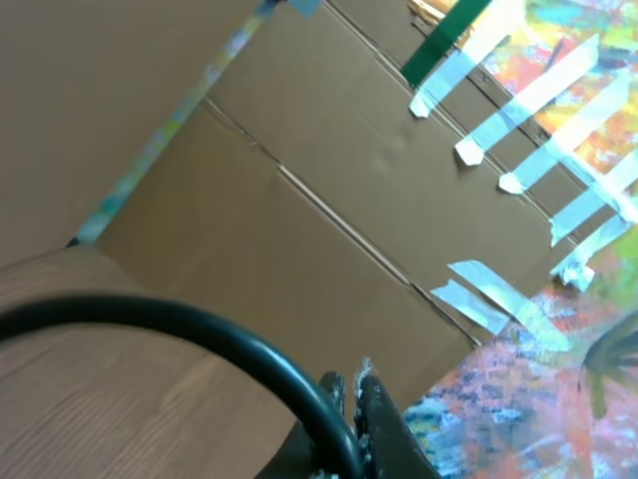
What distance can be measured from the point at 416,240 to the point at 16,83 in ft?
2.37

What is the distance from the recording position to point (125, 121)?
2.638ft

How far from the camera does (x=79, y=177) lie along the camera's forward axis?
0.82 metres

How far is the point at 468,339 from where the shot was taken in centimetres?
96.8

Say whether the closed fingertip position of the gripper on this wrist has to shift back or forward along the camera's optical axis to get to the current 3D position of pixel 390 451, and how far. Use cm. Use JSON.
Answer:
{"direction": "back", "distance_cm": 3.5}

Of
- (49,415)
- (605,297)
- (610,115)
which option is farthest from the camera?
(605,297)

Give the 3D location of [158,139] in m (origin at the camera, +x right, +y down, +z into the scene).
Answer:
(-0.345, -0.218, 0.968)

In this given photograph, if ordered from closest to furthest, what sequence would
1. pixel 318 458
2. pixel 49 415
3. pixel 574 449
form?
pixel 318 458 → pixel 49 415 → pixel 574 449

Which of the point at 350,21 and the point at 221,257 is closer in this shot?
the point at 350,21

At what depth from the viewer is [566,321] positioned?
920mm

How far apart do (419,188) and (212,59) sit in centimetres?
49.9

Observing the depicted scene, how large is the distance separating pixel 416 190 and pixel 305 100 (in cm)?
30.3

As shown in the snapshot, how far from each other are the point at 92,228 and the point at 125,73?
469 mm

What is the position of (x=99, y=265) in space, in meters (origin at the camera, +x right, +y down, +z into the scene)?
(-0.495, 0.059, 1.020)

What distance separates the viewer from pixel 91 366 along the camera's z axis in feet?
2.63

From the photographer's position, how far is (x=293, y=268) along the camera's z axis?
1.00 m

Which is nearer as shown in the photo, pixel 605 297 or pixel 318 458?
pixel 318 458

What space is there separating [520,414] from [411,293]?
403 mm

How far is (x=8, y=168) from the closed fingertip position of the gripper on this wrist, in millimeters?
715

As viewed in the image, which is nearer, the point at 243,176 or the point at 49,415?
the point at 49,415

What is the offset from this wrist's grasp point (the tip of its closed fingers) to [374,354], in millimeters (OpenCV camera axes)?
(124, 237, 917)

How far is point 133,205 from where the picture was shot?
1.03 m

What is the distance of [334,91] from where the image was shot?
89.9 cm

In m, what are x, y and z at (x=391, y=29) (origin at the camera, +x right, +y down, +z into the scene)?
(0.146, -0.420, 0.855)

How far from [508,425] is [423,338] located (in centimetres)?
30.6

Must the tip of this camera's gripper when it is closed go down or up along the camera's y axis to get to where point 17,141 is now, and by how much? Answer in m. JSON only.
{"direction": "up", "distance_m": 0.167}

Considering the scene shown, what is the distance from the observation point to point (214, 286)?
3.414 feet
